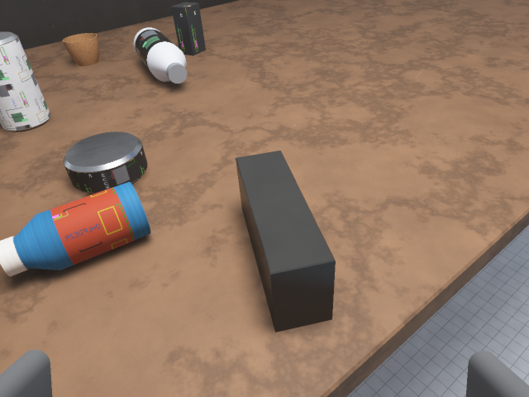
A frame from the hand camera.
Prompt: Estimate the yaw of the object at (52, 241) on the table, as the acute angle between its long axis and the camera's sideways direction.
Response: 31 deg

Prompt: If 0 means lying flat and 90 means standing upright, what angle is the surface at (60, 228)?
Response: 39 deg

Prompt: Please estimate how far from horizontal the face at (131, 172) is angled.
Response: 90 deg

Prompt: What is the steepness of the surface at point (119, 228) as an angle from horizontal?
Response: 79 deg

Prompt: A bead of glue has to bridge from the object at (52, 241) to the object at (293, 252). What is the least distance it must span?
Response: 85 millimeters

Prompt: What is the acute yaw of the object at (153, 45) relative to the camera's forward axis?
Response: 23 deg

